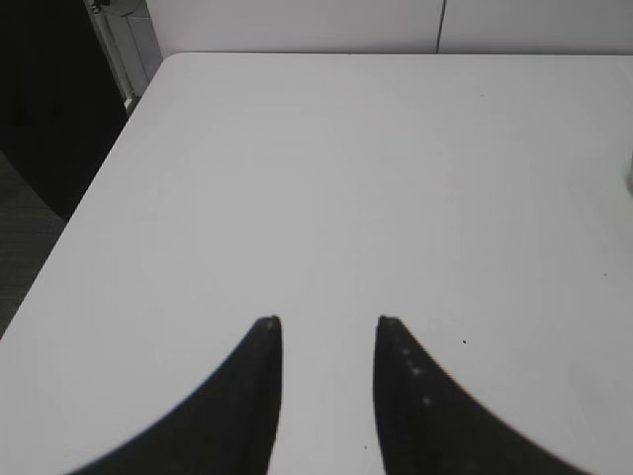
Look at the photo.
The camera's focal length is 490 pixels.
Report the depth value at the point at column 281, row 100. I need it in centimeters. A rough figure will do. ~58 centimeters
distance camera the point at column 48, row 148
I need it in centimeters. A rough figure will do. ~107 centimeters
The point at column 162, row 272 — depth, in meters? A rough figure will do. ~0.42 meters
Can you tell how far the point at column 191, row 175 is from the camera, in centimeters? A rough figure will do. ~50 centimeters
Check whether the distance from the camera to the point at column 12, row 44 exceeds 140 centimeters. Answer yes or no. no
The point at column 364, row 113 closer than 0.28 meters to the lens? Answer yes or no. no
